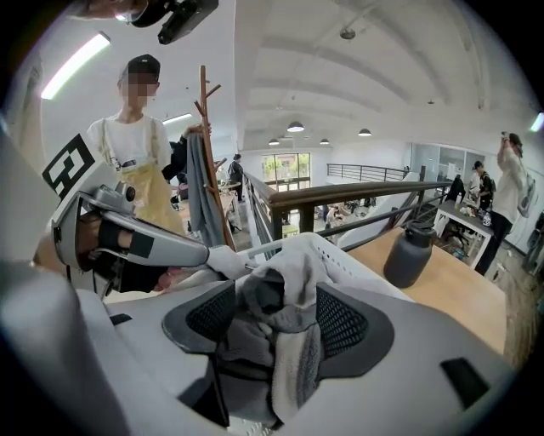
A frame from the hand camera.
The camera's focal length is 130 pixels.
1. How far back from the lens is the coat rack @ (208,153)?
56.0 cm
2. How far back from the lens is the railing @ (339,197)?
54.4 cm
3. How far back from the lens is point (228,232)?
75.9 cm
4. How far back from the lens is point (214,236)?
67.3 cm
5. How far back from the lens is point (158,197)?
48.2 cm
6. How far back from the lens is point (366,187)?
57.3 cm
